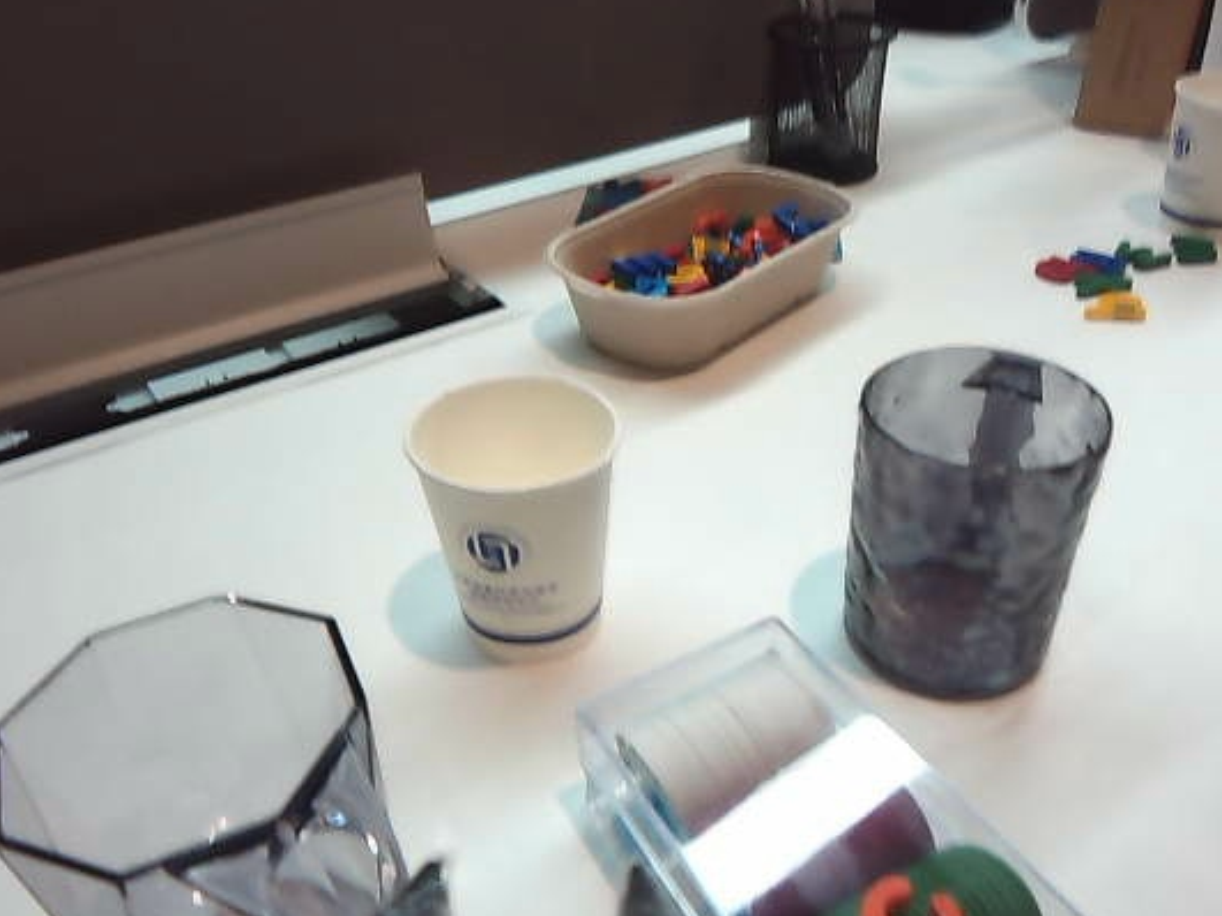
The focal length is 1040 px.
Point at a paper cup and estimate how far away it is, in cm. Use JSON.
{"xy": [512, 512], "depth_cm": 32.9}
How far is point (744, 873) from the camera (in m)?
0.265
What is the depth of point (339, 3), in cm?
60.5
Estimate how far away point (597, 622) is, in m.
0.389
